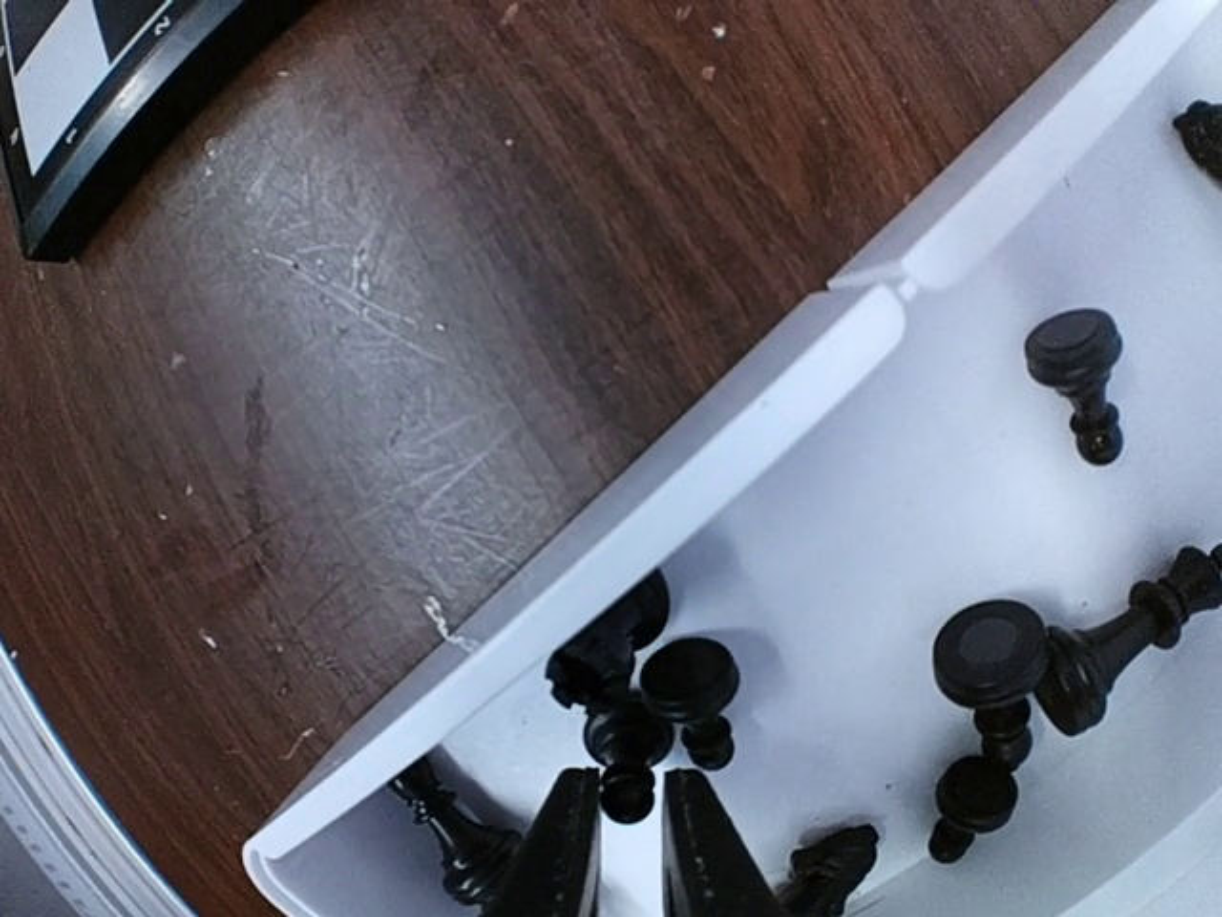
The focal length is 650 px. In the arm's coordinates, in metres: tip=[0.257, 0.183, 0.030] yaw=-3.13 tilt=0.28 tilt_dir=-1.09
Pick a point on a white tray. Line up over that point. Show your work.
White tray: pixel (944, 495)
Where the gripper would land: (630, 801)
Error right in the image: about 0.049 m
Error up in the image: about 0.046 m
Image right, in the arm's axes = (cos(yaw), sin(yaw)) = (cos(-3.13), sin(-3.13)) = (-1.000, -0.012)
Image up, in the arm's axes = (-sin(yaw), cos(yaw)) = (0.012, -1.000)
Move = error right * image right + error up * image up = 0.049 * (-1.000, -0.012) + 0.046 * (0.012, -1.000) = (-0.048, -0.047) m
Goal = tip + move = (0.257, 0.183) + (-0.048, -0.047) = (0.209, 0.136) m
Distance to move = sqrt((-0.048)^2 + (-0.047)^2) = 0.067 m
Lined up before moving (within 0.02 m)? 0.067 >= 0.02, so no
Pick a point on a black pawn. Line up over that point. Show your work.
Black pawn: pixel (690, 679)
Where the gripper would land: (630, 801)
Error right in the image: about 0.008 m
Error up in the image: about 0.021 m
Image right, in the arm's axes = (cos(yaw), sin(yaw)) = (cos(-3.13), sin(-3.13)) = (-1.000, -0.012)
Image up, in the arm's axes = (-sin(yaw), cos(yaw)) = (0.012, -1.000)
Move = error right * image right + error up * image up = 0.008 * (-1.000, -0.012) + 0.021 * (0.012, -1.000) = (-0.008, -0.021) m
Goal = tip + move = (0.257, 0.183) + (-0.008, -0.021) = (0.249, 0.162) m
Distance to move = sqrt((-0.008)^2 + (-0.021)^2) = 0.022 m
Lined up before moving (within 0.02 m)? 0.022 >= 0.02, so no
